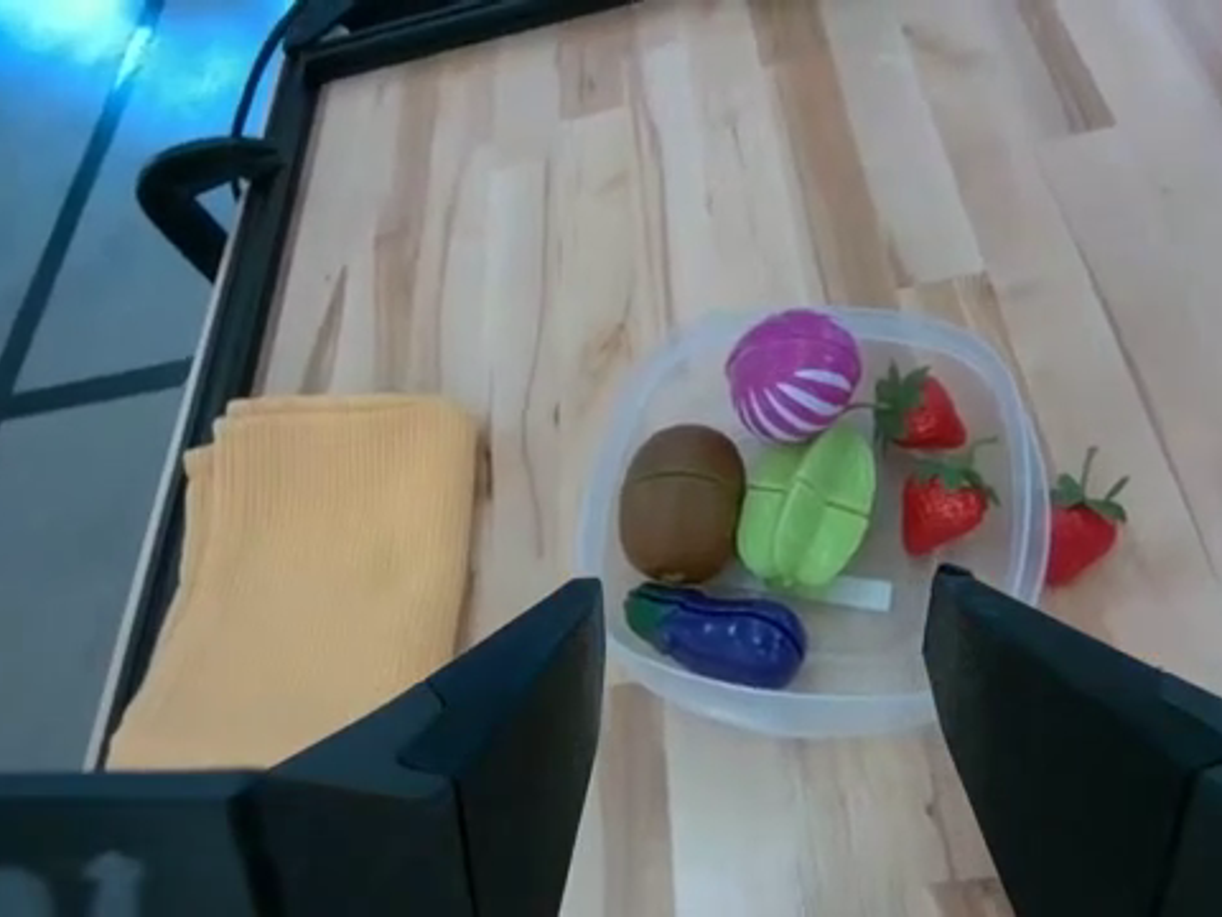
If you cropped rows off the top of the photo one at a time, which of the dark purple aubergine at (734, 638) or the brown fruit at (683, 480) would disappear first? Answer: the brown fruit
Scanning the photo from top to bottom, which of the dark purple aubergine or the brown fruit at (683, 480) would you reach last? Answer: the dark purple aubergine
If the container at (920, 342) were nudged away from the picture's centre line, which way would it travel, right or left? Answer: right
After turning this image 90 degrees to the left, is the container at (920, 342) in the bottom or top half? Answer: top
